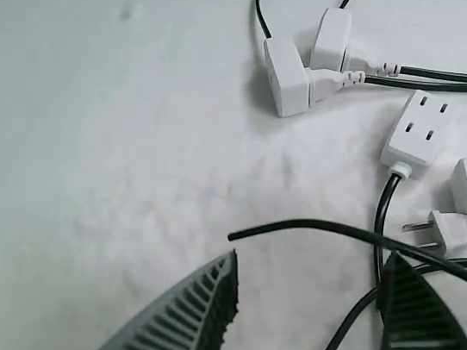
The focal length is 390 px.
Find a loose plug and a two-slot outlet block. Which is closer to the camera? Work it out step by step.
Loose plug: at (457, 232), depth: about 19.8 cm
Two-slot outlet block: at (420, 129), depth: about 22.2 cm
Compare the depths: 19.8 < 22.2
Closer to the camera: loose plug
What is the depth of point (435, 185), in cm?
22.6
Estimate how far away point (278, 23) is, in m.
0.309
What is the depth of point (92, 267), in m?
0.225
